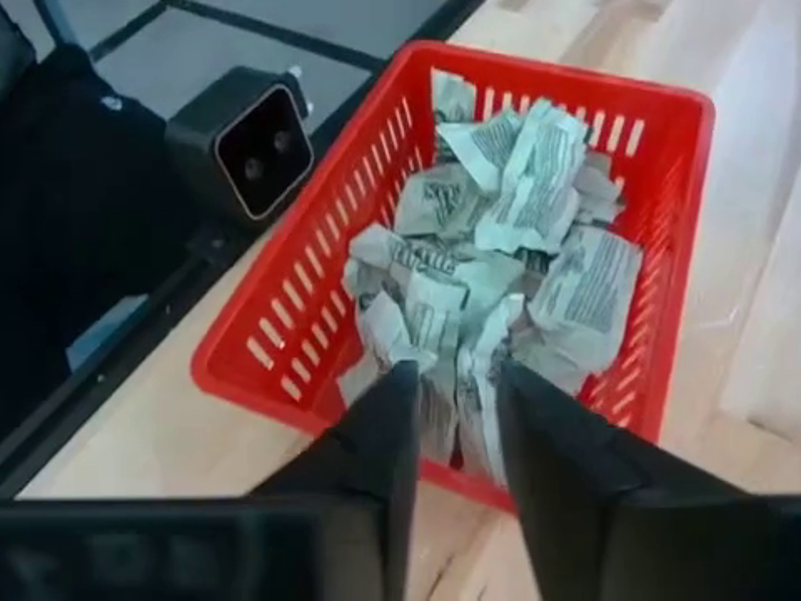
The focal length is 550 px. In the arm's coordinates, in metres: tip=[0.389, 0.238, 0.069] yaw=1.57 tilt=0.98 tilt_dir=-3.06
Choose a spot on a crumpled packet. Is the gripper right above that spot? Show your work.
Crumpled packet: pixel (479, 396)
Where the gripper would land: (477, 463)
Gap right in the image ≈ 0.002 m
Gap up in the image ≈ 0.016 m
Image right, in the arm's axes = (cos(yaw), sin(yaw)) = (cos(1.57), sin(1.57)) = (0.001, 1.000)
Image up, in the arm's axes = (-sin(yaw), cos(yaw)) = (-1.000, 0.001)
Move = gap right · image right + gap up · image up = 0.002 · (0.001, 1.000) + 0.016 · (-1.000, 0.001) = (-0.016, 0.002) m
Goal = tip + move = (0.389, 0.238) + (-0.016, 0.002) = (0.373, 0.240) m
Distance to move = √((-0.016)² + 0.002²) = 0.016 m
Lined up (within 0.02 m)? 0.016 < 0.02, so yes
